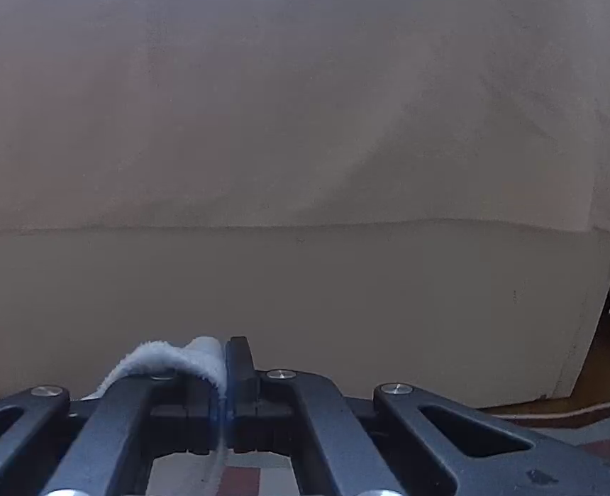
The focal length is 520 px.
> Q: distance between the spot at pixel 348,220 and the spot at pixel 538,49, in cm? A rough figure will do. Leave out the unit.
24
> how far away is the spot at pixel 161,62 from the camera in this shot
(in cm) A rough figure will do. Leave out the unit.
39
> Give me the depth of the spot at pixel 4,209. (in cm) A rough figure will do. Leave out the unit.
42
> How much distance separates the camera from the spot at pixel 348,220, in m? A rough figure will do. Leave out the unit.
0.46
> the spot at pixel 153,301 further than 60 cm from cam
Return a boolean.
False
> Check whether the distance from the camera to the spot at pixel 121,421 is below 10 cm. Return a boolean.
True
